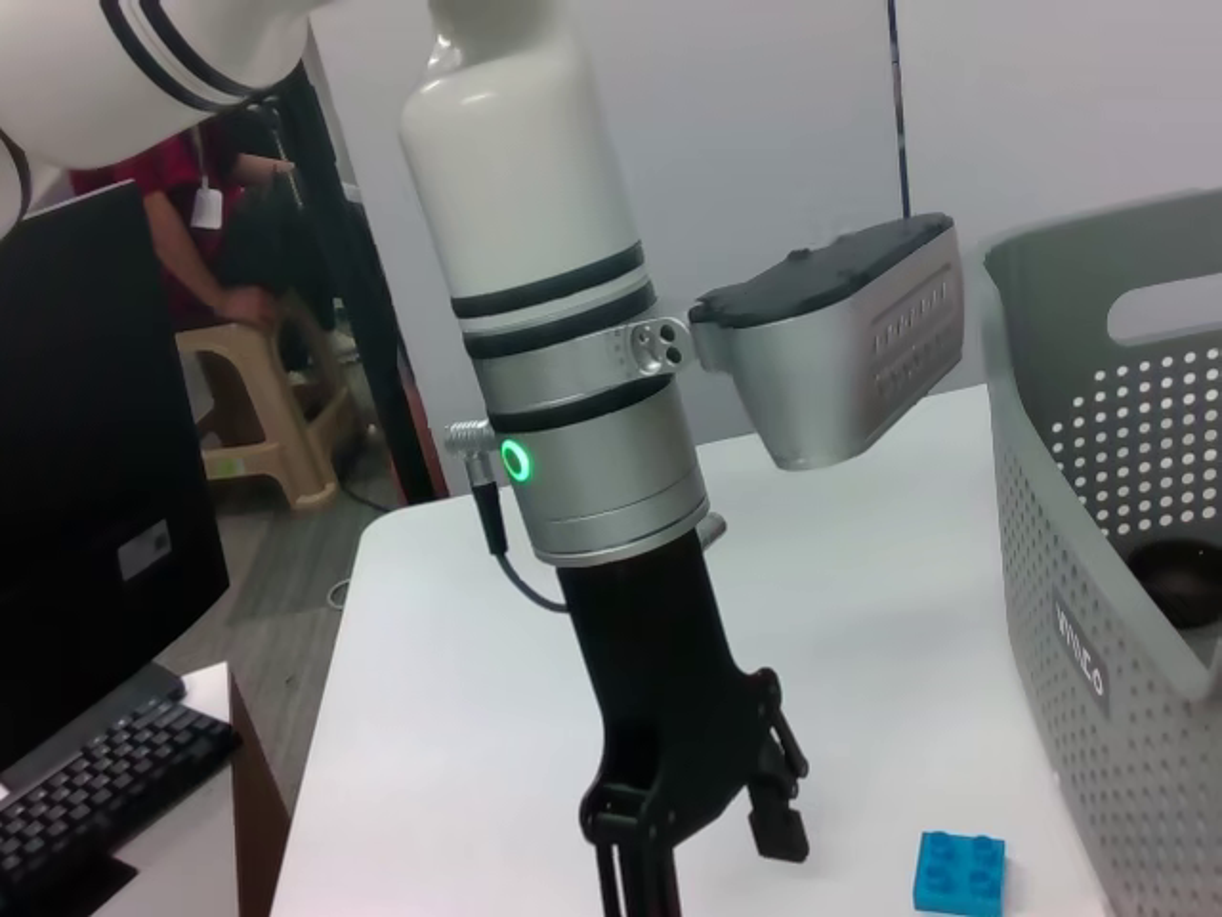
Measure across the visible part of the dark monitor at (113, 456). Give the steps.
Actual size ≈ 38.2 cm
Opposite edges: (113, 188), (113, 688)
Size in the image = 688 − 188 = 500 px
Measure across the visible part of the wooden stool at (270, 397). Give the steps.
Actual size ≈ 43.5 cm
Opposite edges: (256, 330), (296, 509)
Size in the image = √((296 − 256)² + (509 − 330)²) = 183 px
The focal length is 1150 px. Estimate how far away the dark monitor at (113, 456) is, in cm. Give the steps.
Depth = focal length × actual size / size in the image = 1150 × 38.2 / 500 = 87.9 cm
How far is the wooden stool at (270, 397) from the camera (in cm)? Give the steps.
Depth = focal length × actual size / size in the image = 1150 × 43.5 / 183 = 273.4 cm
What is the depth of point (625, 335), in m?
0.337
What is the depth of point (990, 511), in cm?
66.4
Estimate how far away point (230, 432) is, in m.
2.815
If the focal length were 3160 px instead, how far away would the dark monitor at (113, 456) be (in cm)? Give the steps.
Depth = focal length × actual size / size in the image = 3160 × 38.2 / 500 = 241.4 cm
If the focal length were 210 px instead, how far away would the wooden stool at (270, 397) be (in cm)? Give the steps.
Depth = focal length × actual size / size in the image = 210 × 43.5 / 183 = 49.9 cm
